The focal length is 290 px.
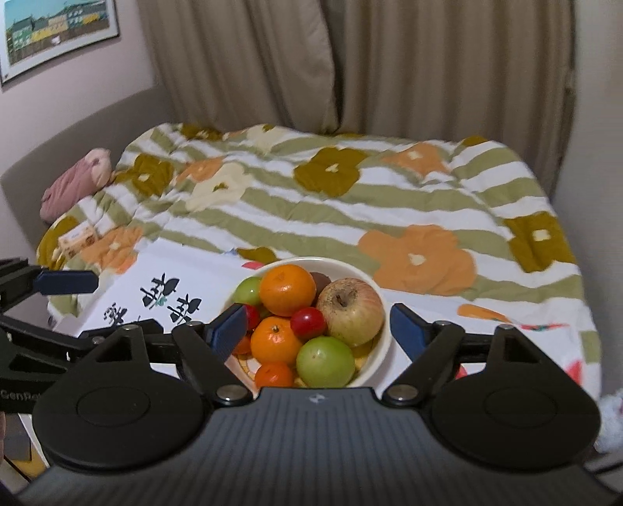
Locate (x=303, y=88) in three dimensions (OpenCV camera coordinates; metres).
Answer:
(-0.053, -0.636, 1.098)

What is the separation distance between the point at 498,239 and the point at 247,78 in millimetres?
1271

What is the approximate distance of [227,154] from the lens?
118.7 cm

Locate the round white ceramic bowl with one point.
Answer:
(384,331)

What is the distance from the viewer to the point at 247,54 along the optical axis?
3.732 ft

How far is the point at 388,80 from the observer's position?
1061mm

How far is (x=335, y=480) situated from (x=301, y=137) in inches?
47.71

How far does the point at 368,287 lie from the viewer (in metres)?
0.29

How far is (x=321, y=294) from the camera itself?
300mm

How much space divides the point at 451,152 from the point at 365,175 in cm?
46.3

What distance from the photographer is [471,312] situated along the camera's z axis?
0.34 metres

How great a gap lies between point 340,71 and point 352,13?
26.8 centimetres

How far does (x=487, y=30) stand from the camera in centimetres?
75.3

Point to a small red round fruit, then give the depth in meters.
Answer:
(308, 322), 0.264 meters

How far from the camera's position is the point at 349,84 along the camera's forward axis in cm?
107.7

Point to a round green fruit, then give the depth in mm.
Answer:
(325, 362), 237 mm

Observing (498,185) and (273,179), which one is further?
(273,179)

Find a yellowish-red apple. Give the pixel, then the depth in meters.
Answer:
(350, 311), 0.271 meters

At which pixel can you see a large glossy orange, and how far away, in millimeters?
[287, 290], 282 millimeters

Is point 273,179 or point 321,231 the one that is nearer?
point 321,231

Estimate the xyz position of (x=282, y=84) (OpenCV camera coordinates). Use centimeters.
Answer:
(-15.3, -70.7, 117.7)

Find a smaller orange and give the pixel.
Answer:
(276, 341)
